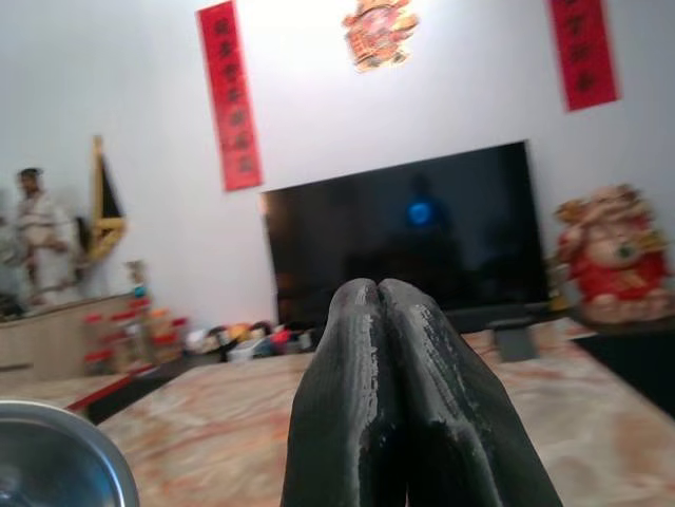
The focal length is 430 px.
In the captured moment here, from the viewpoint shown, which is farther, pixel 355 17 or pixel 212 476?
pixel 355 17

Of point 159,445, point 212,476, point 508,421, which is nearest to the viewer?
point 508,421

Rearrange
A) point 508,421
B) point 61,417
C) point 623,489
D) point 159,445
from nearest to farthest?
point 508,421, point 61,417, point 623,489, point 159,445

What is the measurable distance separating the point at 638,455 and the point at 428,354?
489mm

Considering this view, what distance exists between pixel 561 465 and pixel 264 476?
0.321 meters

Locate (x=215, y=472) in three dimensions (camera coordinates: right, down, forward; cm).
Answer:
(-15.0, 27.9, 52.6)

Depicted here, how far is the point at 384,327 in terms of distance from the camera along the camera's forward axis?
77mm

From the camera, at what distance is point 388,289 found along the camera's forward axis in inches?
3.56

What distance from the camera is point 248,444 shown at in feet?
1.941

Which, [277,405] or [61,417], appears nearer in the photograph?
[61,417]

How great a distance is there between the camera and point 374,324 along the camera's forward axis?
0.246ft

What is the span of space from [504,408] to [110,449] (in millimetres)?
169

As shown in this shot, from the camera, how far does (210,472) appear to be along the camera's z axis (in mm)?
529

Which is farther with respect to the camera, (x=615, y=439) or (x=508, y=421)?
(x=615, y=439)

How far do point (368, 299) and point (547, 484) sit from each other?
41mm

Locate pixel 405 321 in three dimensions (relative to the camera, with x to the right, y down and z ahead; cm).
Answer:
(1.2, 1.3, 7.6)

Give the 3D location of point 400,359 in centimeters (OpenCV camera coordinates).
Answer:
(1.0, 1.8, 6.9)

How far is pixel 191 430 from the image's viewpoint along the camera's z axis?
0.676 m

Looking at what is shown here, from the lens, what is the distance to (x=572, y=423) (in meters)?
0.499

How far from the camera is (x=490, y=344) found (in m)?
0.849

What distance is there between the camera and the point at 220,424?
0.685 metres

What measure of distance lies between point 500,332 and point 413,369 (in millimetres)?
784
